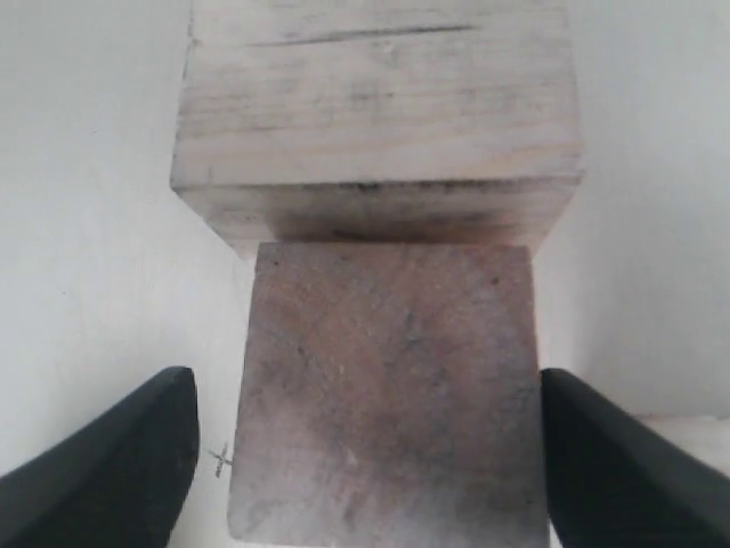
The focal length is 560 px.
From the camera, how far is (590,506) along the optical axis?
85 mm

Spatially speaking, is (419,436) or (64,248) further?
(64,248)

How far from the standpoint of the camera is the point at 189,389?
10.4 centimetres

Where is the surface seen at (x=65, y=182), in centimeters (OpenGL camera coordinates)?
(-10.9, 2.6, -20.8)

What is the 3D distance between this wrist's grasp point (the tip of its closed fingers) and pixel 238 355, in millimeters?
72

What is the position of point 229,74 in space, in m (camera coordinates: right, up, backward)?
(-0.028, 0.037, -0.118)

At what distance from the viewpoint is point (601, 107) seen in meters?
0.196

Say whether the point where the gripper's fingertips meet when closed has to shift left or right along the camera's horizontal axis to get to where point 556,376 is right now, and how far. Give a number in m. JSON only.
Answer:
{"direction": "right", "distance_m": 0.039}

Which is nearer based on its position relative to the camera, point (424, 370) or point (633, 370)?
point (424, 370)

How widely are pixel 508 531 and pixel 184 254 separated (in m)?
0.137

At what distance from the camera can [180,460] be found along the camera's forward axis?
98 millimetres

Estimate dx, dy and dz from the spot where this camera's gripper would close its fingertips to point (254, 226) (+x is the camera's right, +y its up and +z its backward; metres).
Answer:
(-0.025, 0.038, -0.010)

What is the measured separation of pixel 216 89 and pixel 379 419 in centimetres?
7.4

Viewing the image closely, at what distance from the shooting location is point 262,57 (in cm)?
11.9

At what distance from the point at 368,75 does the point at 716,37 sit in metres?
0.155

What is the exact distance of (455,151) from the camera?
4.28 inches

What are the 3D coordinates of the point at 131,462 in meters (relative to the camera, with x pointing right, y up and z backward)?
(-0.033, -0.030, -0.082)

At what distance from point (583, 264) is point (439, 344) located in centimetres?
8.8

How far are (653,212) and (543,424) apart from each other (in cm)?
10.9

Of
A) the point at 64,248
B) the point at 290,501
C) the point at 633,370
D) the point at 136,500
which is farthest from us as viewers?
the point at 64,248

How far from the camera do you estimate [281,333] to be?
11.5 centimetres

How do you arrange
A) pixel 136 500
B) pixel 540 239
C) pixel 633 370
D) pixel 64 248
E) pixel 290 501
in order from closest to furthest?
1. pixel 136 500
2. pixel 290 501
3. pixel 540 239
4. pixel 633 370
5. pixel 64 248

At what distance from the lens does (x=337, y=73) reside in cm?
11.6

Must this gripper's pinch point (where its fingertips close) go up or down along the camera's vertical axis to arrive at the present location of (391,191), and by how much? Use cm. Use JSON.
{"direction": "up", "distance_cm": 4.4}

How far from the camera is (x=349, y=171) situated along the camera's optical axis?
0.109m
